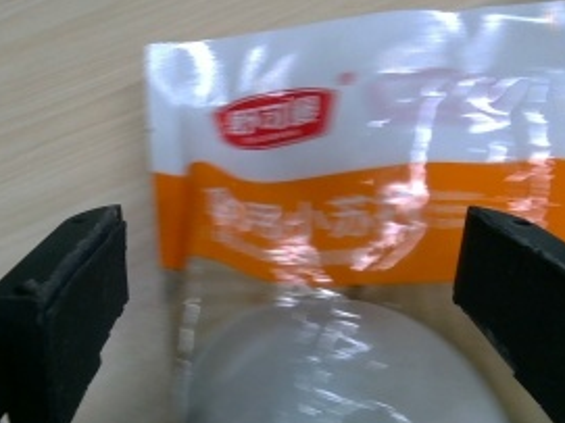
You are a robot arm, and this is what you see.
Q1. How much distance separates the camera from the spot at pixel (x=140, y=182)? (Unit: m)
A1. 0.182 metres.

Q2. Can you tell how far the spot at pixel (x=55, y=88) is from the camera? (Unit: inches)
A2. 7.9 inches.

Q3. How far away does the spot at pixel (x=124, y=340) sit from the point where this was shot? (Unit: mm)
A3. 154 millimetres.

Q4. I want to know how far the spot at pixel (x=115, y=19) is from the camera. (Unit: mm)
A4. 224 millimetres.

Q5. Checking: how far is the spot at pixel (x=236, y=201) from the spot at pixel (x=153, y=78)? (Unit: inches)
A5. 2.5 inches.

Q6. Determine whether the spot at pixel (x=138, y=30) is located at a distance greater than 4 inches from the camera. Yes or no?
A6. Yes.

